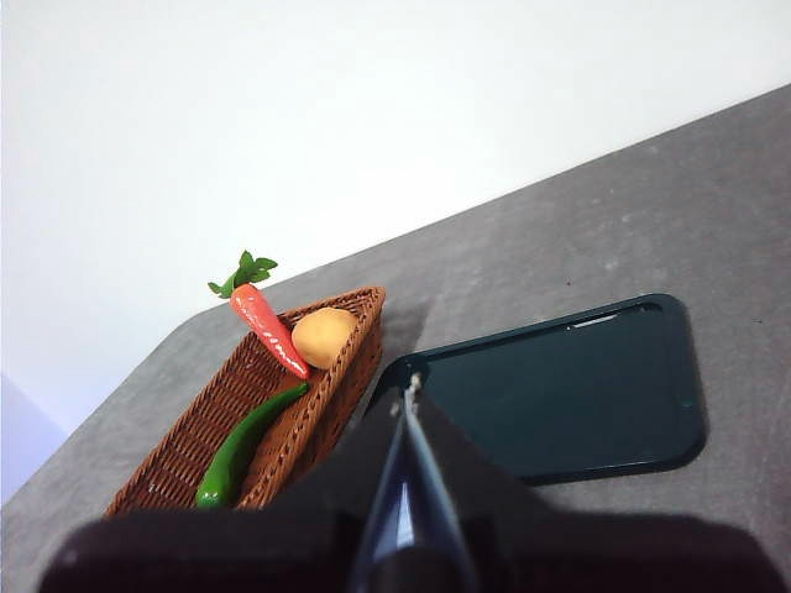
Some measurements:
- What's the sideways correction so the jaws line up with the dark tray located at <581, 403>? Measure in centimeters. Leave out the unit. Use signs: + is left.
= -12.0
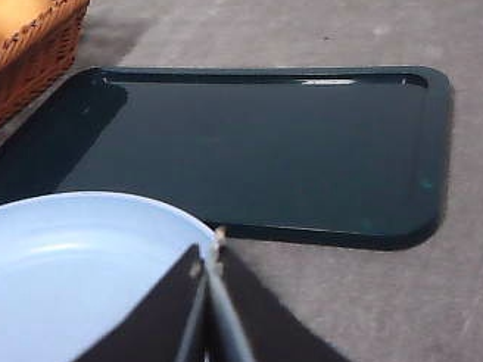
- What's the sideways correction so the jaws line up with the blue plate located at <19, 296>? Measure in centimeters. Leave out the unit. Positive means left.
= +9.0
